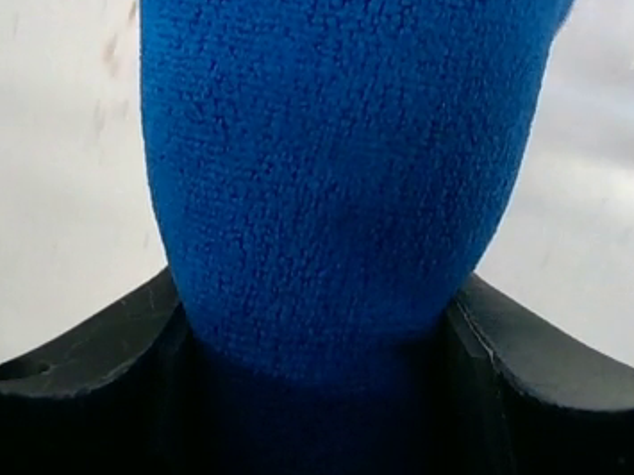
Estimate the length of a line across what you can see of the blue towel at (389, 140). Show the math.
True span ≈ 5.2 cm
Opposite edges: (145, 140), (525, 140)
Apparent span = 525 - 145 = 380 px
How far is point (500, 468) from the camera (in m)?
0.062
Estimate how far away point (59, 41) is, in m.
0.499
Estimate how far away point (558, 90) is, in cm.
36.1
